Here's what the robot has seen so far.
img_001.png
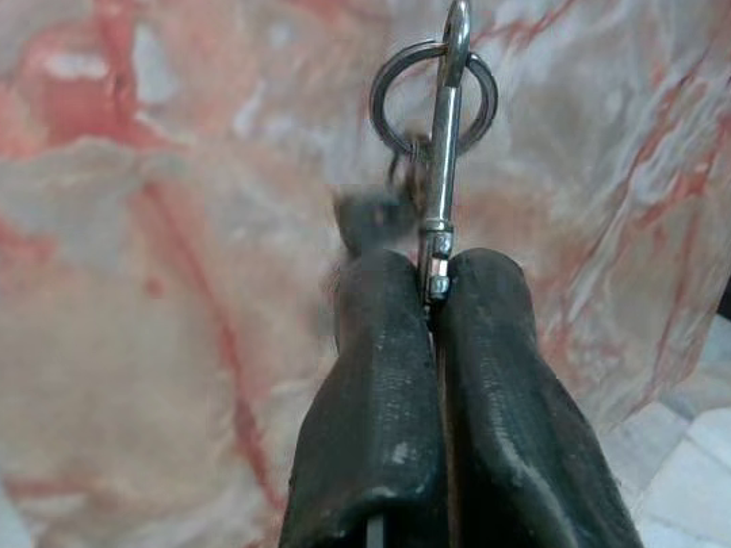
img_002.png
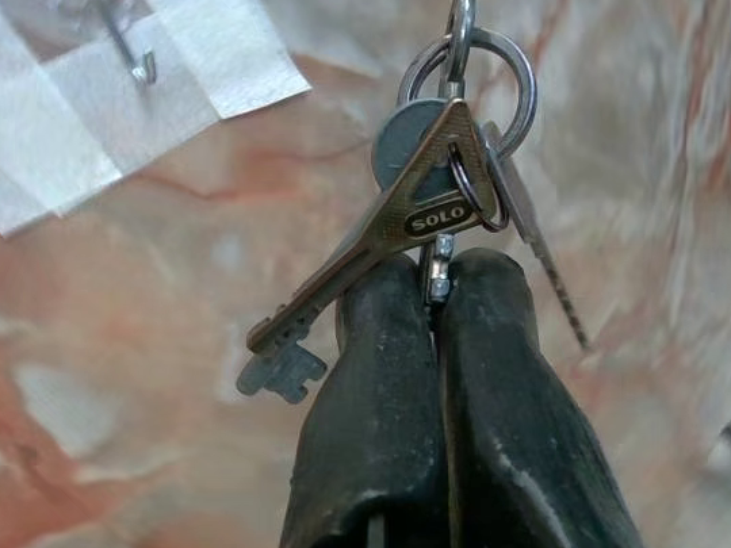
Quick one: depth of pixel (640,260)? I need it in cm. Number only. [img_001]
61.0
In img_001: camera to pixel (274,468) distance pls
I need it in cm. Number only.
43.5
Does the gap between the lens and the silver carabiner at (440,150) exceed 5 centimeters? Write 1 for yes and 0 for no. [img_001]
1
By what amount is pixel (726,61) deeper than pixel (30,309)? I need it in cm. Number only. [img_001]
24.9
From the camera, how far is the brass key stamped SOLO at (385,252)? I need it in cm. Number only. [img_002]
9.2
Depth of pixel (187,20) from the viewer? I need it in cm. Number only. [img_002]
16.6
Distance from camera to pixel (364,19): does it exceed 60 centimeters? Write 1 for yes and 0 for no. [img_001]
0
